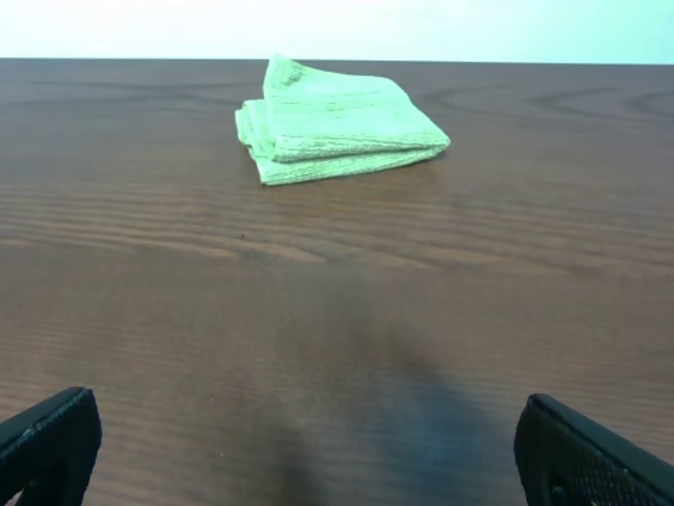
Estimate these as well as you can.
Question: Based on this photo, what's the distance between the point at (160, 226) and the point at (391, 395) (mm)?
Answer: 209 millimeters.

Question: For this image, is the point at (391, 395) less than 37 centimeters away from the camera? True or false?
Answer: True.

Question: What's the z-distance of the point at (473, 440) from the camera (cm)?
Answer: 22.6 centimeters.

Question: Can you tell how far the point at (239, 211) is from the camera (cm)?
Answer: 34.9 centimeters.

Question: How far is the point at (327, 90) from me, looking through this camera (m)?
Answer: 0.412 meters.

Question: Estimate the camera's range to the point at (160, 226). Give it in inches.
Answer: 13.2 inches.

